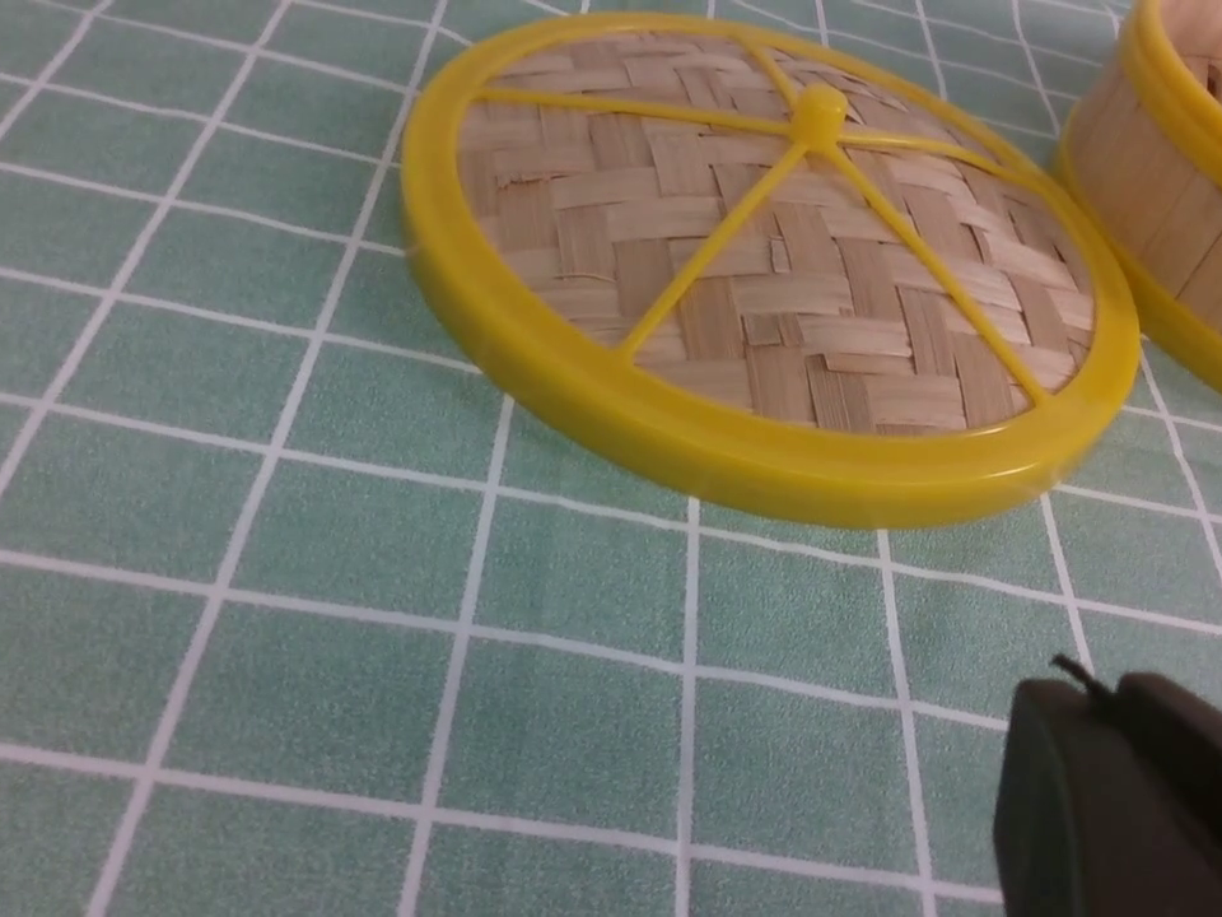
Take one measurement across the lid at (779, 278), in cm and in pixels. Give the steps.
Real size ~ 20.3 cm
Opposite edges: (404, 149), (1123, 396)
Apparent size = sqrt((1123 - 404)**2 + (396 - 149)**2) = 760 px
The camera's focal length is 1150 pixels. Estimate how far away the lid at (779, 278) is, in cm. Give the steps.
Distance from the camera = focal length * real size / apparent size = 1150 * 20.3 / 760 = 30.7 cm
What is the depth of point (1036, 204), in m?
0.360
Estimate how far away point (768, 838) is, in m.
0.215
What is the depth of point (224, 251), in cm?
28.5
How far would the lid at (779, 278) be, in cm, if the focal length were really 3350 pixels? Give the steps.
Distance from the camera = focal length * real size / apparent size = 3350 * 20.3 / 760 = 89.5 cm
